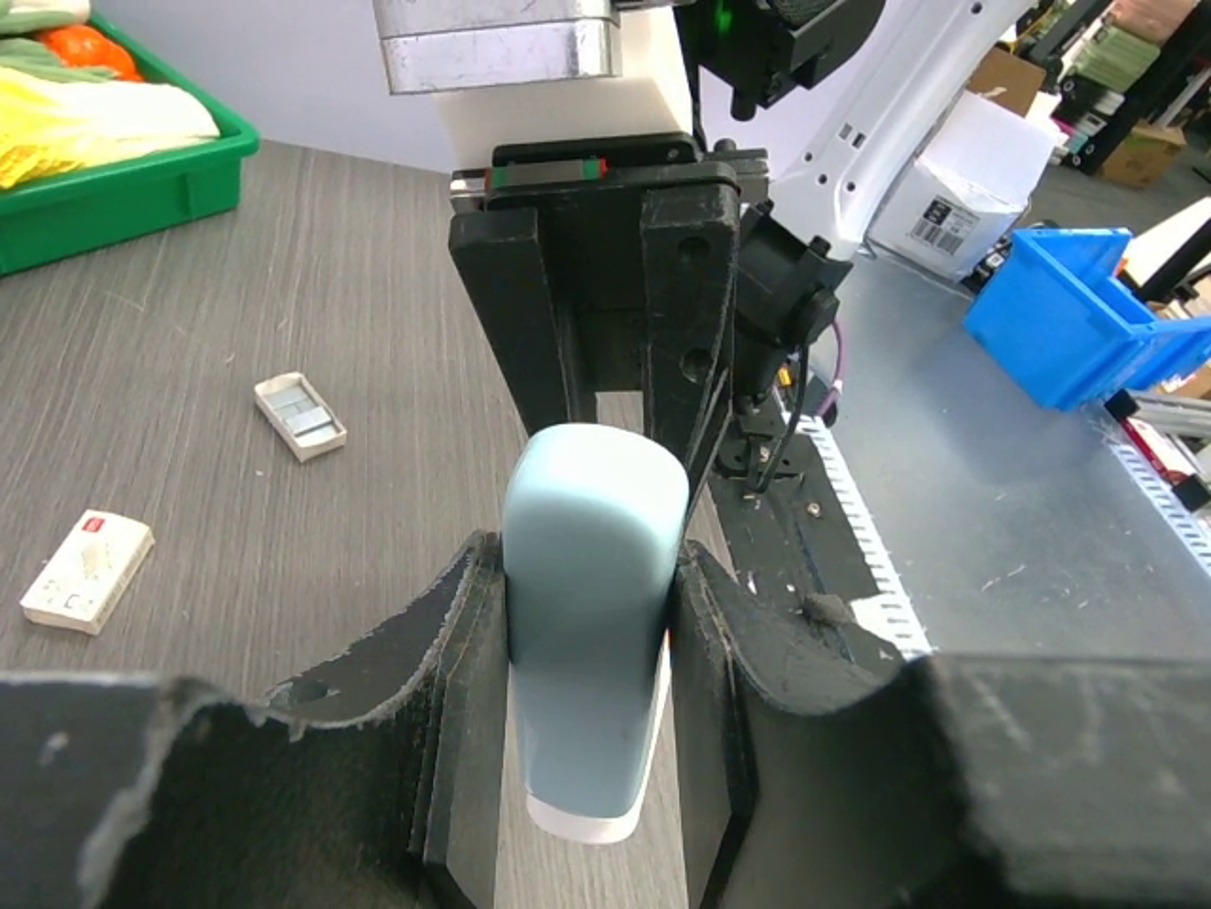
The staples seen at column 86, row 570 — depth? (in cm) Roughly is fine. Roughly 34 centimetres from the viewpoint.
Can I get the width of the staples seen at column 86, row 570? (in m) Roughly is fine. About 0.03 metres.
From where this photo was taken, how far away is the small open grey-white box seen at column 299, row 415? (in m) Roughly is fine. Close to 0.45 metres.
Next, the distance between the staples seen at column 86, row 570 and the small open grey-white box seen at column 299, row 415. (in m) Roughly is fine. Roughly 0.14 metres in a straight line.
